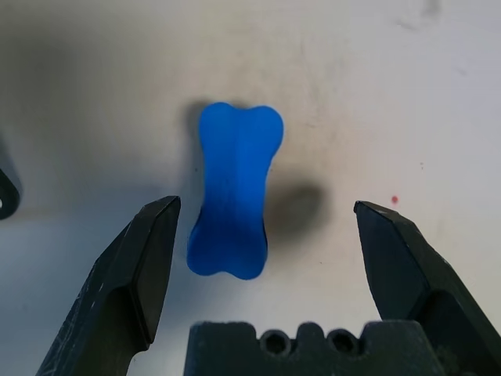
[request] From end to end, how long is the eraser?
[1] 3.8 cm [2] 6.4 cm
[reply] [2]
[request] So how far away from us is the eraser in this picture?
[1] 5.4 cm [2] 7.9 cm [3] 11.6 cm
[reply] [3]
